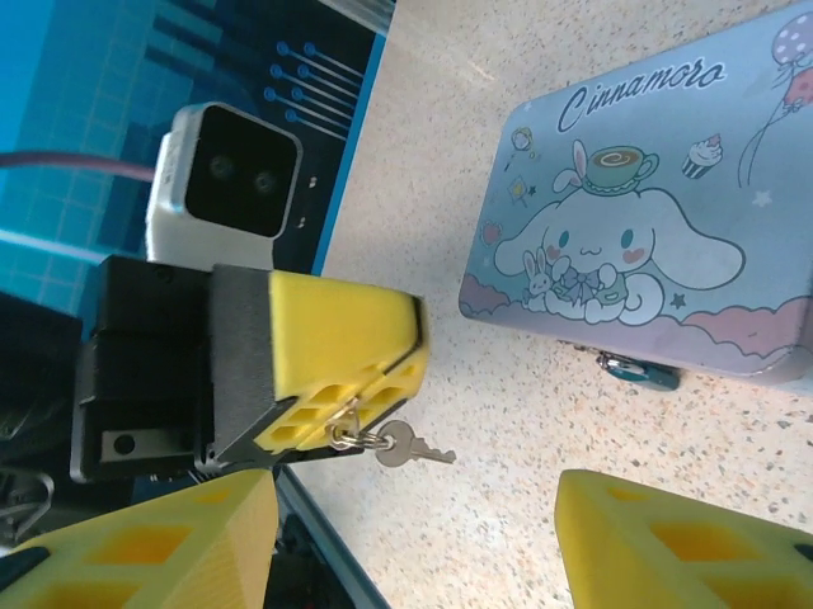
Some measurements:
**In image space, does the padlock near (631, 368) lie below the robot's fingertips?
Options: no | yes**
no

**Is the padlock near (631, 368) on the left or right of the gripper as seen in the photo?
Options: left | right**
right

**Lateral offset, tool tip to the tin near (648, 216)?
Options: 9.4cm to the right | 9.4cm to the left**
9.4cm to the right

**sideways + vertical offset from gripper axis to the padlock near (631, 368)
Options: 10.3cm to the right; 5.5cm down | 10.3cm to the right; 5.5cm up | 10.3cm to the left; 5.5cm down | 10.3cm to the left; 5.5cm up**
10.3cm to the right; 5.5cm down

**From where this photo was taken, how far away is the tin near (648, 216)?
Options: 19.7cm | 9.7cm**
19.7cm

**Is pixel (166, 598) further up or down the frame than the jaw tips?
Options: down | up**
down

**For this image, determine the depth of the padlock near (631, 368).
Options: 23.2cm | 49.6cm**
23.2cm

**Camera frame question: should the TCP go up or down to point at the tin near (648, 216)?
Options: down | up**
up

